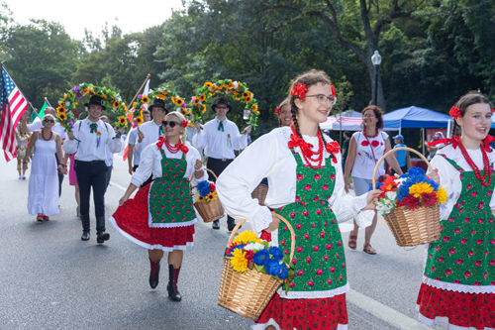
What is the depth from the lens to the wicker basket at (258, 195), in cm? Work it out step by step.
Opposite edges: (265, 184), (260, 204)
Physical size parallel to the image plane ≈ 29.5 cm
Size in pixels = √((265 - 260)² + (204 - 184)²) = 21 px
Focal length ≈ 450 px
Distance = focal length × physical size / size in pixels = 450 × 29.5 / 21 = 632.1 cm
